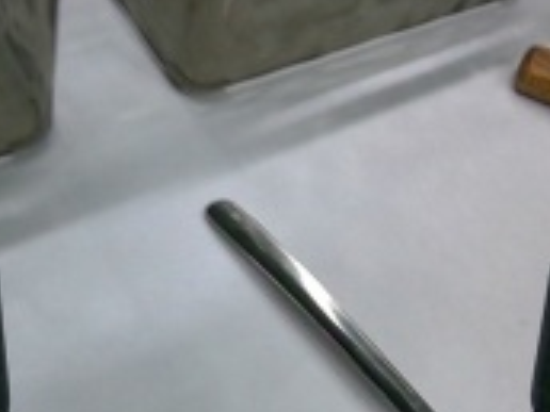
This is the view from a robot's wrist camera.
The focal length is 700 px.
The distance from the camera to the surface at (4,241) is 16.0 cm.
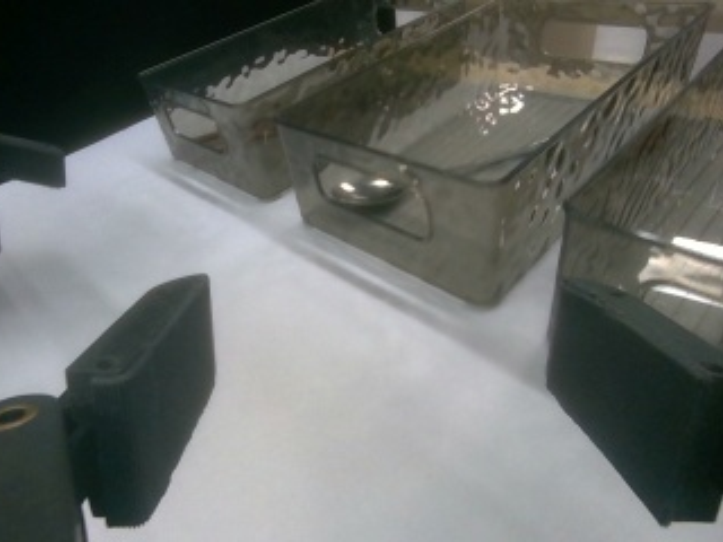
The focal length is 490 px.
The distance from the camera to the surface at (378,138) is 36.7 cm.
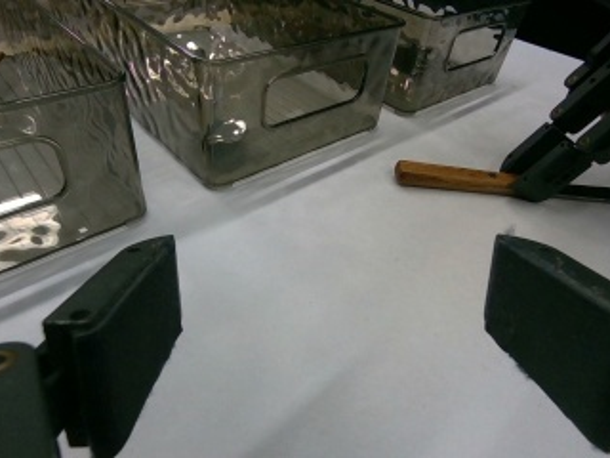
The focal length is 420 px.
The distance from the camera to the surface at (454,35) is 31.7 cm.
